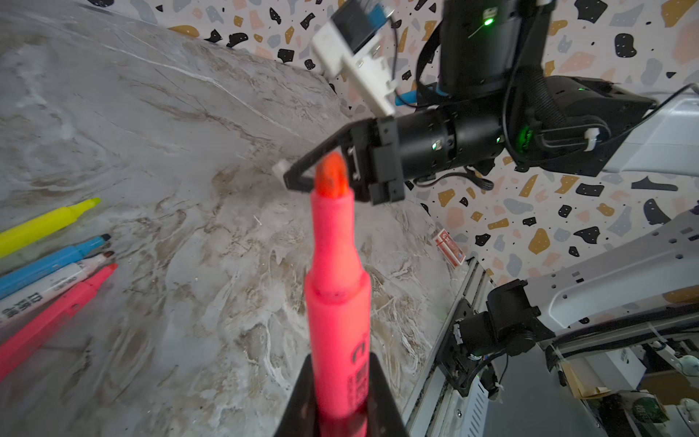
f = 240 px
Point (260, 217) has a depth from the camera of 13.8 inches.
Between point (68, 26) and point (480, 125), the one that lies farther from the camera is point (68, 26).
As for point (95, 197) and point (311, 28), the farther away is point (311, 28).
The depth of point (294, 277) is 13.1 inches.
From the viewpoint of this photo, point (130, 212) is 10.1 inches away.
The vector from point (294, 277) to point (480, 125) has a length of 10.4 inches.
